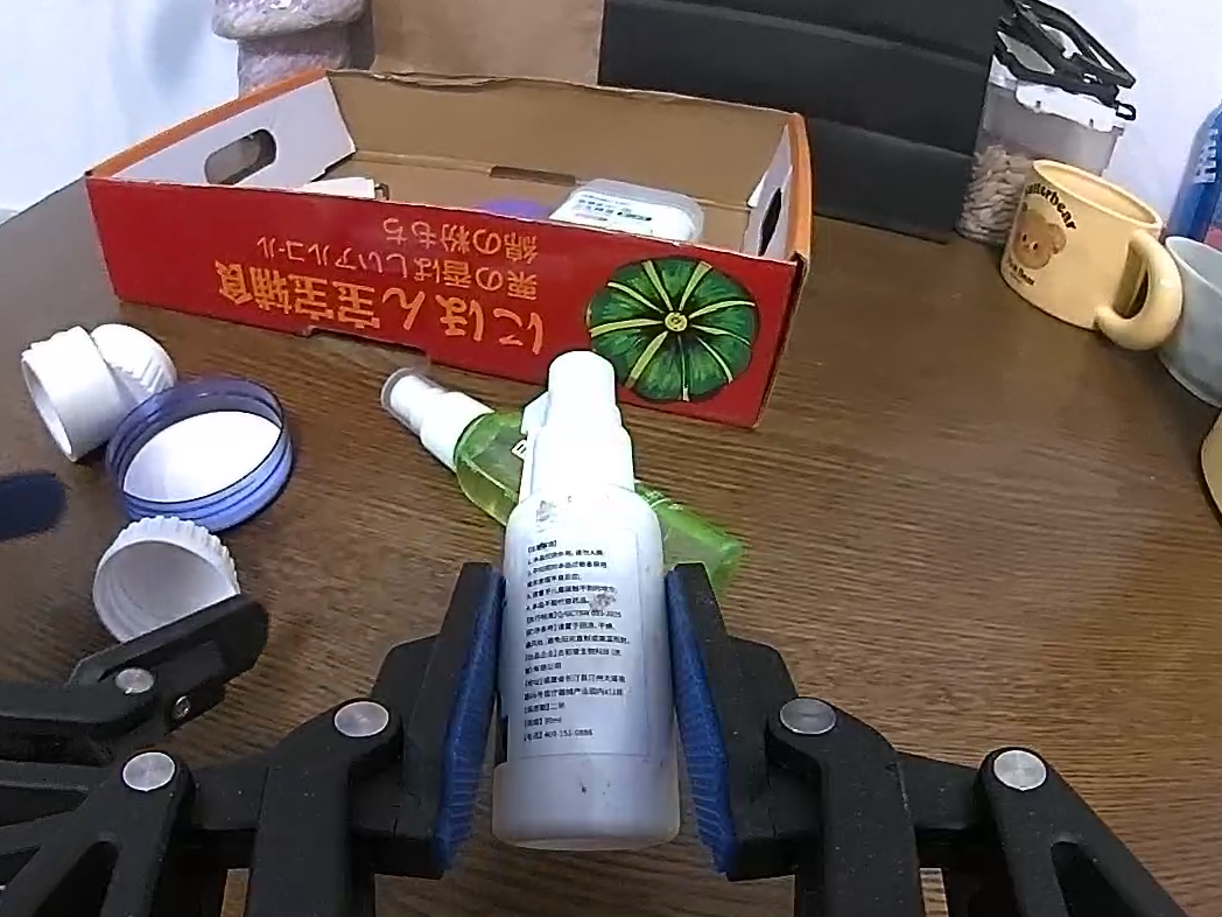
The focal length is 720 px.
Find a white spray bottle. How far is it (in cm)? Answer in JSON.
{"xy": [583, 681], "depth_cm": 9.9}
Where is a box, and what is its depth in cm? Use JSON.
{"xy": [208, 223], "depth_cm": 26.7}
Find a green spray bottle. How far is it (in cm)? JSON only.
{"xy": [473, 439], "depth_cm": 21.0}
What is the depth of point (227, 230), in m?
0.266
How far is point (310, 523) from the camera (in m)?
0.210
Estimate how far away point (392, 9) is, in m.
0.504
